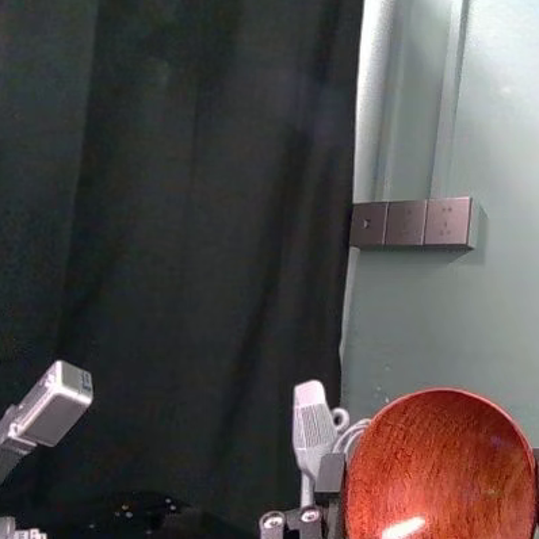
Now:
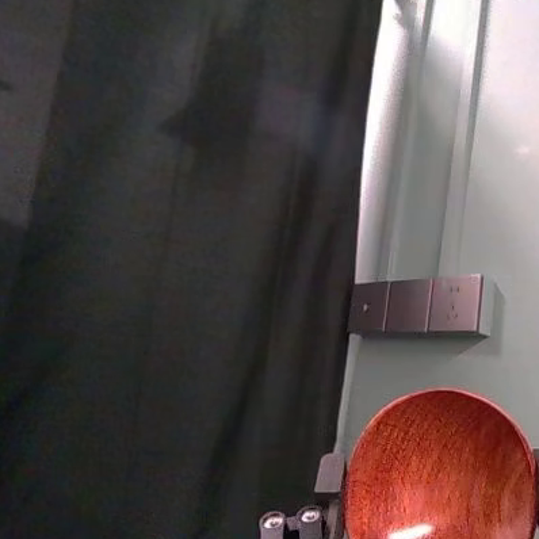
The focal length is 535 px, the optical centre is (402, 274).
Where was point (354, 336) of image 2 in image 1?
[353, 249]
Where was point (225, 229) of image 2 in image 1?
[242, 153]
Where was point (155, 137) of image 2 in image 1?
[177, 65]
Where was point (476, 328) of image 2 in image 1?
[465, 242]
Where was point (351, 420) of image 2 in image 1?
[353, 321]
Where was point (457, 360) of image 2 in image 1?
[446, 268]
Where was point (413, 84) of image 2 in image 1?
[404, 19]
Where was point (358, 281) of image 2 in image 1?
[357, 200]
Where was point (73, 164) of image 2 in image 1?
[111, 91]
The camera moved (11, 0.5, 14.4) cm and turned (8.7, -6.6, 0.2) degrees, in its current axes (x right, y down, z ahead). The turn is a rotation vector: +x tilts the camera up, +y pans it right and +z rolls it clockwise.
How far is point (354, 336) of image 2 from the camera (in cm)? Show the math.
Match in image 1: (353, 249)
Lens distortion: small
Without the rotation = (353, 249) rotated by (-8.7, 6.6, -0.2) degrees = (415, 331)
Shift in x = 415 - 354 = 61 px
Pixels from centre = 415 - 402 = 13 px
Depth = (focal length · move right - pixels from centre · move ahead) / shift = (535 · 11 - 13 · 14.4) / 61 = (5885 - 187.2) / 61 = 5697.8 / 61 = 93.4 cm
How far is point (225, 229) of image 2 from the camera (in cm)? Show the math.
Match in image 1: (242, 153)
Lens distortion: small
Without the rotation = (242, 153) rotated by (-8.7, 6.6, -0.2) degrees = (310, 239)
Shift in x = 310 - 225 = 85 px
Pixels from centre = 310 - 402 = -92 px
Depth = (focal length · move right - pixels from centre · move ahead) / shift = (535 · 11 - (-92) · 14.4) / 85 = (5885 - (-1324.8)) / 85 = 7209.8 / 85 = 84.8 cm
